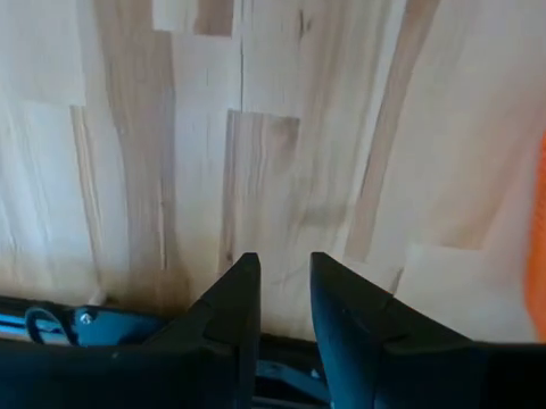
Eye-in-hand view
[INFO] the spot at pixel <55, 97> depth: 22.1 centimeters
[INFO] spatial distance the spot at pixel <113, 60> to the spot at pixel <521, 72>: 22.5 centimeters
[INFO] estimated 3D distance, the spot at pixel <55, 97> to the spot at pixel <416, 124>: 21.9 centimeters
[INFO] depth reading for the spot at pixel <271, 22>: 19.6 centimeters
[INFO] the spot at pixel <416, 124> depth estimate: 21.7 centimeters
[INFO] nearer to lens (the spot at pixel <510, 210> / the spot at pixel <521, 72>): The spot at pixel <521, 72>
